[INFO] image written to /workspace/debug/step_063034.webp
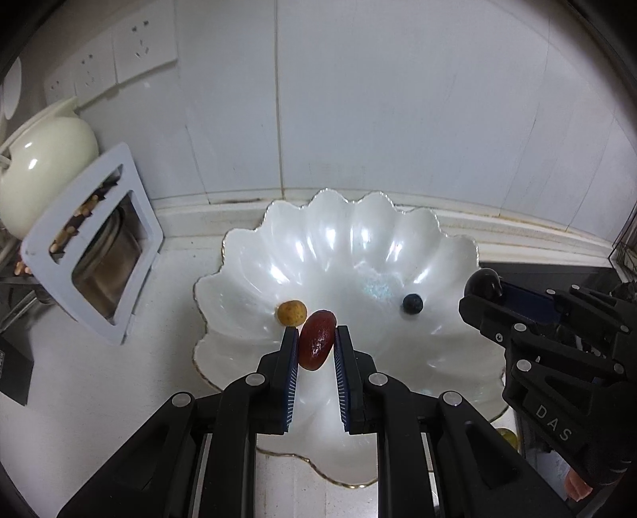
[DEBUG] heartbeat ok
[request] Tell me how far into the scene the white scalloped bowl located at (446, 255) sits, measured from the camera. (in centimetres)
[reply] roughly 25.2cm
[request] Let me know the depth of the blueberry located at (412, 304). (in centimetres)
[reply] roughly 23.6cm
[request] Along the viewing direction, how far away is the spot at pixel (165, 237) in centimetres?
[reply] roughly 32.3cm
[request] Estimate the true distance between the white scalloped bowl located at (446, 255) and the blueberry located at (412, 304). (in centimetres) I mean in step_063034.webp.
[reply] roughly 7.4cm
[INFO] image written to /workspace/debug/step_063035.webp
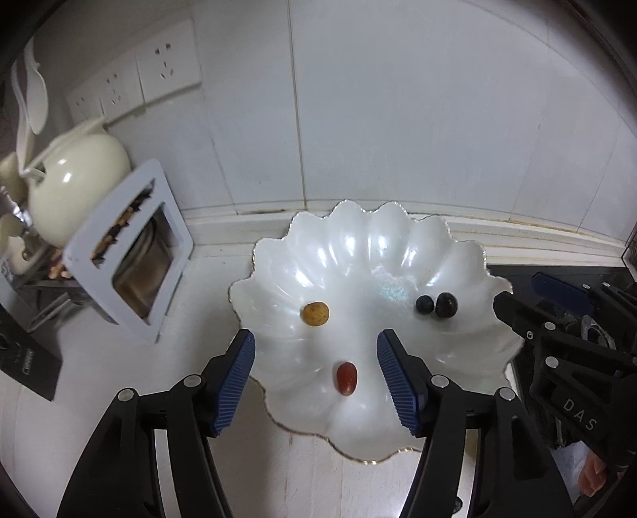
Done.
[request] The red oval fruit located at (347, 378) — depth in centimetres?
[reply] roughly 20.4cm
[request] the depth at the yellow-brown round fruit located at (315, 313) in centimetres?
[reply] roughly 24.7cm
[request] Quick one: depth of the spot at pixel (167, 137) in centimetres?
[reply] roughly 24.6cm
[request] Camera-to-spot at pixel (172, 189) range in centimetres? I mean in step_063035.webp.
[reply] roughly 30.9cm
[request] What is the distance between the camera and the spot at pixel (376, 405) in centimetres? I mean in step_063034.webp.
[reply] roughly 6.6cm
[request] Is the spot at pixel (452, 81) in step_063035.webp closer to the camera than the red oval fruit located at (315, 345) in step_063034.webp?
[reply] no
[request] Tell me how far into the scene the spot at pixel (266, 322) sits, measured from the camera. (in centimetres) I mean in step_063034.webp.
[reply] roughly 22.2cm
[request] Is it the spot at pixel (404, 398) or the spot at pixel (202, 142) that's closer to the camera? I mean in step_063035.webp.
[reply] the spot at pixel (404, 398)
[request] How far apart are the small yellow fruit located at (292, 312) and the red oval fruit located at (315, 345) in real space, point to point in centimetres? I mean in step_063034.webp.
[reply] roughly 11.2cm
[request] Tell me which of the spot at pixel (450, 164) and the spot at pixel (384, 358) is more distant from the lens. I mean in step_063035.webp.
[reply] the spot at pixel (450, 164)
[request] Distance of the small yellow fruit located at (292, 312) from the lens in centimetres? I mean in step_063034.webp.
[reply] roughly 22.1cm
